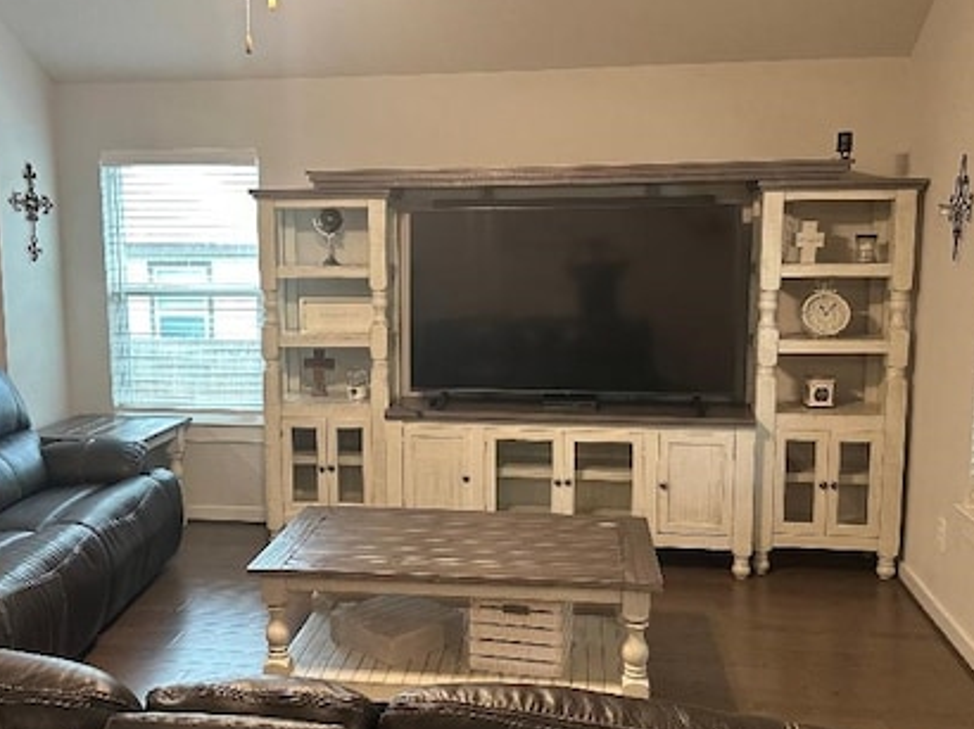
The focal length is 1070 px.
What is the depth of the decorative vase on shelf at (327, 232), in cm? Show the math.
Edge pixels: (328, 207), (328, 266)
True size ~ 29.6 cm
Size in pixels = 266 - 207 = 59 px
Depth = focal length * true size / size in pixels = 1070 * 29.6 / 59 = 536.8 cm
